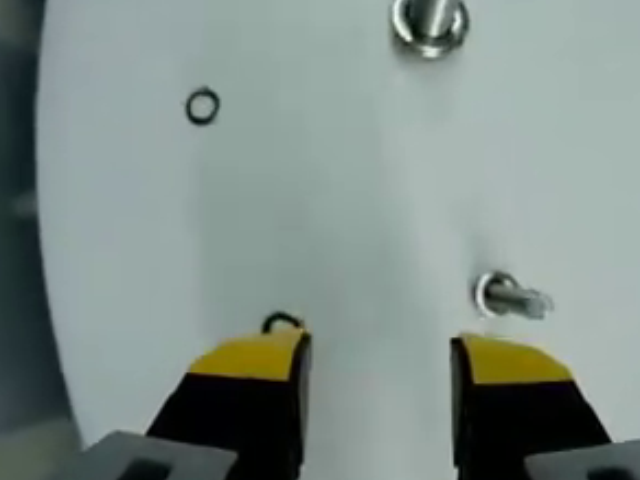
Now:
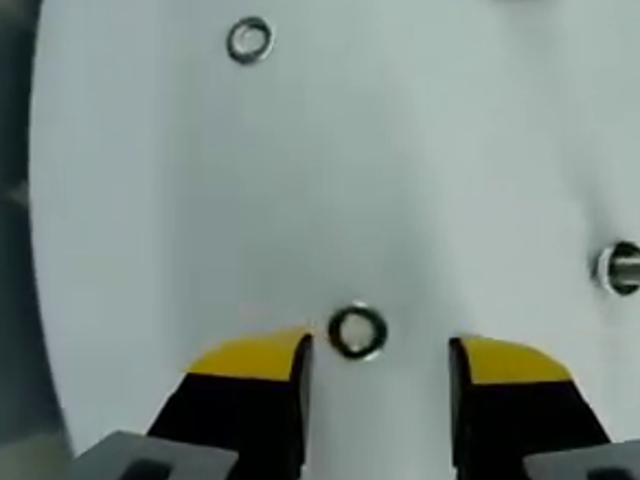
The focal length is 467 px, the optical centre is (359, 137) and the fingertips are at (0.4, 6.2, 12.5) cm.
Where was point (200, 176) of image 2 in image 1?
[171, 210]
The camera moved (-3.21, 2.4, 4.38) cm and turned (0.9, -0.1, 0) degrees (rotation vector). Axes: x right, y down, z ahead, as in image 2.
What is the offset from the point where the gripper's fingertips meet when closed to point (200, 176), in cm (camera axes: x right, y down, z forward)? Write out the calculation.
In image 1: (171, 210)
Lens distortion: too large to triangulate
Depth ≈ 15.6 cm
Right of the camera ≈ -5.6 cm
Down from the camera ≈ 1.3 cm
From the fingertips = (right, down, depth) - fingertips = (-5.6, 1.3, 15.6) - (0.4, 6.2, 12.5) = (-6.0, -4.9, 3.1) cm
Between the fingers? no
